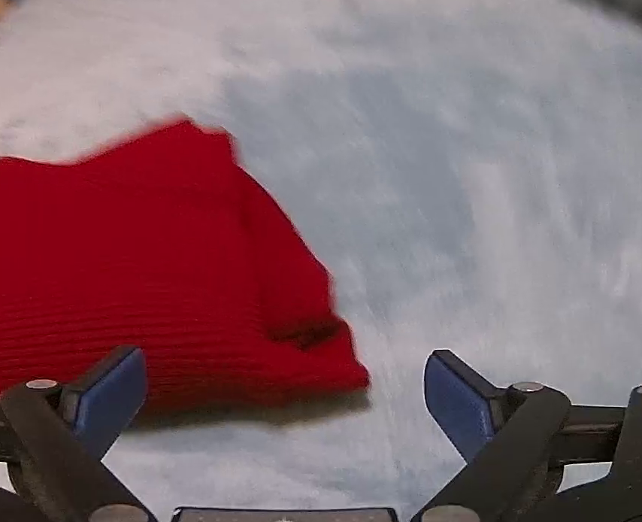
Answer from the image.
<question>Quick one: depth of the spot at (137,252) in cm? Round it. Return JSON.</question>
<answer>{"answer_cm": 33}</answer>
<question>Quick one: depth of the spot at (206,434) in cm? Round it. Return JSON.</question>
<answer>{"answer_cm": 31}</answer>
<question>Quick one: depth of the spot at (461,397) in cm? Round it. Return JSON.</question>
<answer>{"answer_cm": 11}</answer>
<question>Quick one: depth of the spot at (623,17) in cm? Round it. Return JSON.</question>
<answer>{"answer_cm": 60}</answer>
